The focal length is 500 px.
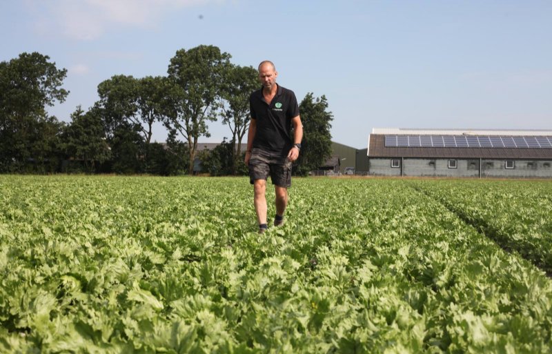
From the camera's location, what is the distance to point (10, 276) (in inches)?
141

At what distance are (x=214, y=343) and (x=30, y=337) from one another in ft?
3.01

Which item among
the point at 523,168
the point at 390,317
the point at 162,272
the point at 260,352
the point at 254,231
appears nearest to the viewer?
the point at 260,352

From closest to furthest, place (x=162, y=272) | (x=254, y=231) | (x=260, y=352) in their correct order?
(x=260, y=352) → (x=162, y=272) → (x=254, y=231)

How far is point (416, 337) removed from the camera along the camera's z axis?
248 cm

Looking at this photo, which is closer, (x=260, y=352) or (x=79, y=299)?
(x=260, y=352)

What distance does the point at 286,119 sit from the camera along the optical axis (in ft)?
24.2

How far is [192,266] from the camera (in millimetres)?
4086

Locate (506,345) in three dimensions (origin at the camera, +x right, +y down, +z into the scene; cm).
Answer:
(101, 73, 218)

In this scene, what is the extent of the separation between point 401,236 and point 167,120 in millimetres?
54396

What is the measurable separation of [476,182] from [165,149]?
119 feet

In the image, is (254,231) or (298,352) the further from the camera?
(254,231)

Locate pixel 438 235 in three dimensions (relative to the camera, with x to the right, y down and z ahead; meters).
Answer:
(2.13, 0.77, 6.54)

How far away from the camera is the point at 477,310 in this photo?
10.0 ft

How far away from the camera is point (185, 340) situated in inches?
89.7

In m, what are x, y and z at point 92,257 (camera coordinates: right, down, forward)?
(-1.67, 0.74, 4.55)

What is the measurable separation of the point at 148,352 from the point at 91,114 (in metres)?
61.2

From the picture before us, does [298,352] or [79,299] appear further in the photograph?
[79,299]

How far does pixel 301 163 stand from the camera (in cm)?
6159

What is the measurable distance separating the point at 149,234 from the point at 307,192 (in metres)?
13.6

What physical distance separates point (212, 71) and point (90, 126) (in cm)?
1549

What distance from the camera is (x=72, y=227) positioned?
7133mm

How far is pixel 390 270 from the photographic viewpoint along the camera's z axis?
419cm
